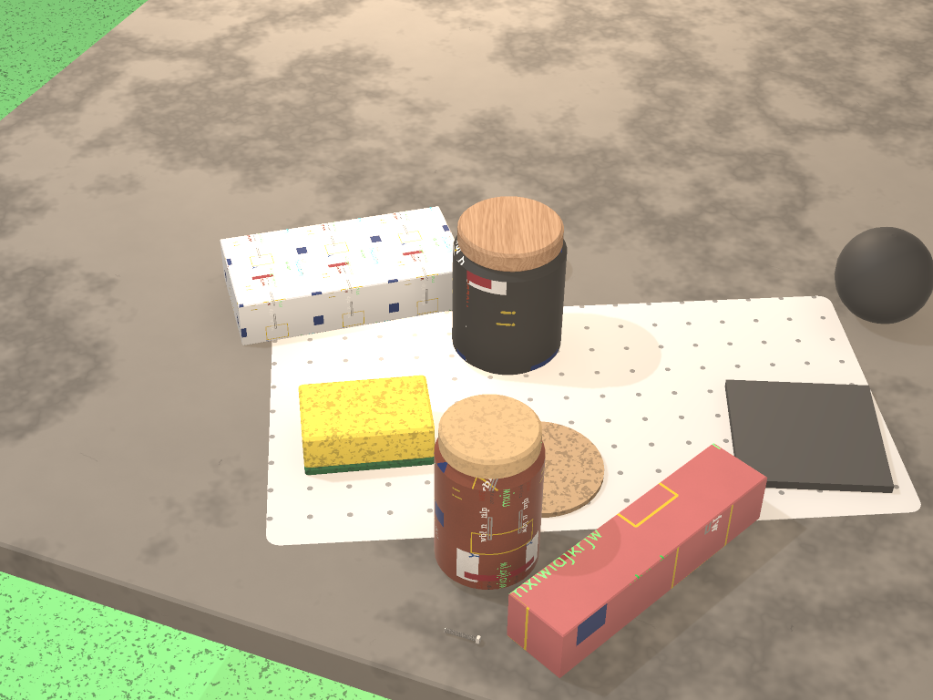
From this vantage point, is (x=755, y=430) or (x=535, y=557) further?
(x=755, y=430)

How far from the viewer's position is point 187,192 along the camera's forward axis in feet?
4.03

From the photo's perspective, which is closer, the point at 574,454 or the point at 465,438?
the point at 465,438

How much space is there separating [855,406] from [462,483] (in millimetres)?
331

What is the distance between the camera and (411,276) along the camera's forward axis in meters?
1.08

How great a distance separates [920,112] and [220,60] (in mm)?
659

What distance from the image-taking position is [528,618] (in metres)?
0.84

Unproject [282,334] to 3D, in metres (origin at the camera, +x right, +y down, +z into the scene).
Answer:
(-0.135, -0.012, 1.077)

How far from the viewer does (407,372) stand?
3.455 ft

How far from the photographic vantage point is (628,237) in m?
1.19

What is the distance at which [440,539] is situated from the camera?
2.903ft

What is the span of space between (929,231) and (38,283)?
28.10 inches

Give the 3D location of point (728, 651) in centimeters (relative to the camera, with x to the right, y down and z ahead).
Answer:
(15.4, 17.7, 86.3)

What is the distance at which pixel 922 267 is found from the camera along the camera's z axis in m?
1.06

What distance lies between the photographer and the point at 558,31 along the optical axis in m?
1.46

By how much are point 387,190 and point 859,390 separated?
430 mm

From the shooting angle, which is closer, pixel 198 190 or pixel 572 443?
pixel 572 443
